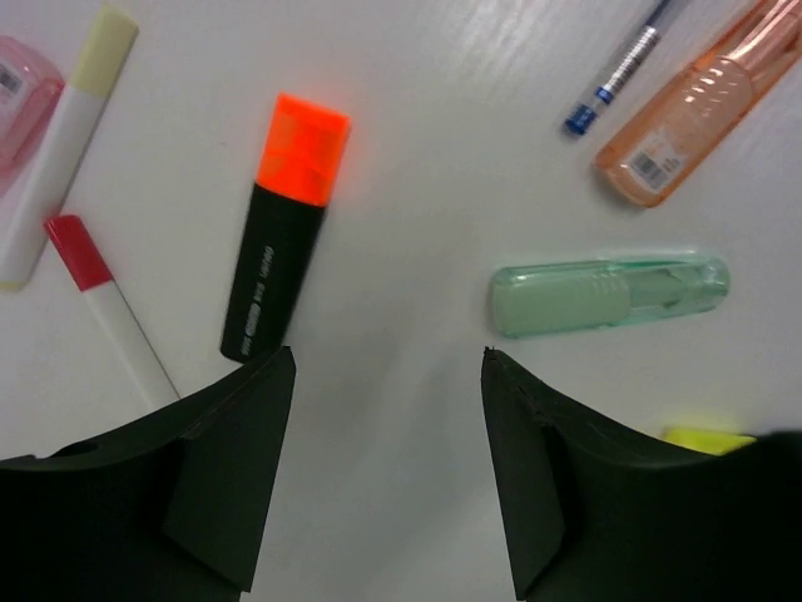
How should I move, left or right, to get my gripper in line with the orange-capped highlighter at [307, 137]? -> left
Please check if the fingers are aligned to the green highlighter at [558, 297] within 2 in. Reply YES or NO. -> NO.
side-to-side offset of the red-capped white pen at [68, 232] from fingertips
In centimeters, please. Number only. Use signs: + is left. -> +12.6
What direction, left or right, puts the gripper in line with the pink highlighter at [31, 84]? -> left
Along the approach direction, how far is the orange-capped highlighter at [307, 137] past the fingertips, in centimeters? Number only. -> 7.0
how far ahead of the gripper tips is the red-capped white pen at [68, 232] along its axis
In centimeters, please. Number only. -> 6.4
